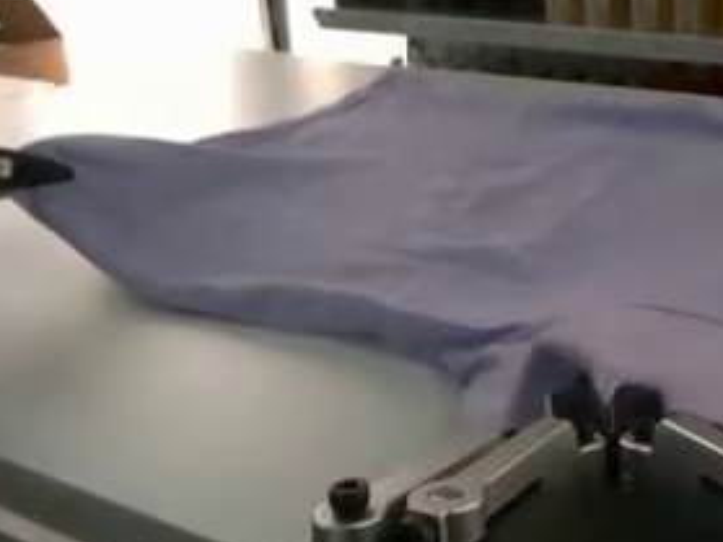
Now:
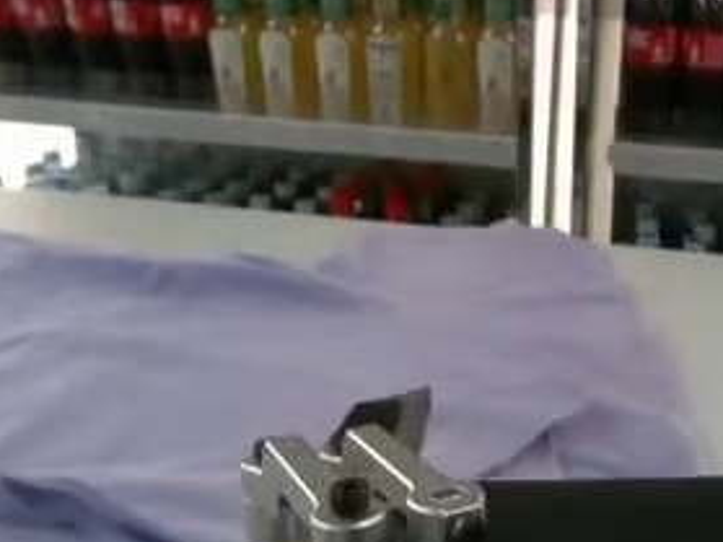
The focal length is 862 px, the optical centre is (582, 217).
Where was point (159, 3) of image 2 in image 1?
out of view
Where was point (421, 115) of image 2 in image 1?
[717, 25]
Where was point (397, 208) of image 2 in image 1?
hidden
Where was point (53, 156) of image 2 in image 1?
[397, 60]
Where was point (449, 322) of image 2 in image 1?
out of view
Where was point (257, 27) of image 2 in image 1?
out of view
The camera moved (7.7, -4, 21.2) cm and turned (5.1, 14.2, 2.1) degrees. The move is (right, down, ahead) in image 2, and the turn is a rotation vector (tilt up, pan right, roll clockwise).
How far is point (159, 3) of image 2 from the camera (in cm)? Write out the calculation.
In image 1: out of view, so can't triangulate
Depth by eye ~ 113.3 cm
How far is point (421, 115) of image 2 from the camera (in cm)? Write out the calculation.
In image 1: (717, 25)
Lens distortion: small
With the camera's turn undone = (717, 25) rotated by (-5.1, -14.2, -2.1) degrees = (496, 105)
Disparity in x = 496 - 421 = 75 px
Pixels from centre = 496 - 582 = -86 px
Depth = (focal length * move right - pixels from centre * move ahead) / disparity = (862 * 7.7 - (-86) * 21.2) / 75 = (6637.4 - (-1823.2)) / 75 = 8460.6 / 75 = 112.8 cm
